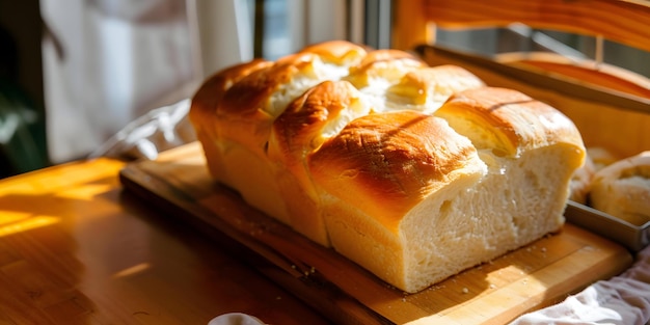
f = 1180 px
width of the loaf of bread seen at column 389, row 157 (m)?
0.136 meters

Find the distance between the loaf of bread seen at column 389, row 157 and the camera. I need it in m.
0.687 meters

